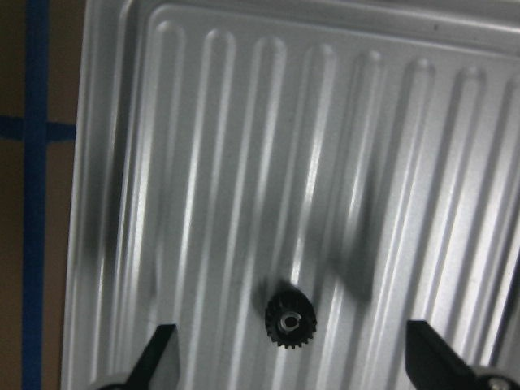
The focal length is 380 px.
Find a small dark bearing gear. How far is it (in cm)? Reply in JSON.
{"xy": [291, 322], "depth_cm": 16.0}
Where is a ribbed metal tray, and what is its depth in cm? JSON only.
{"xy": [326, 148], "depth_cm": 15.7}
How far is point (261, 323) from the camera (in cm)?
17.0
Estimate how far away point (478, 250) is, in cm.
16.1
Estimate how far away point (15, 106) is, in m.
0.160
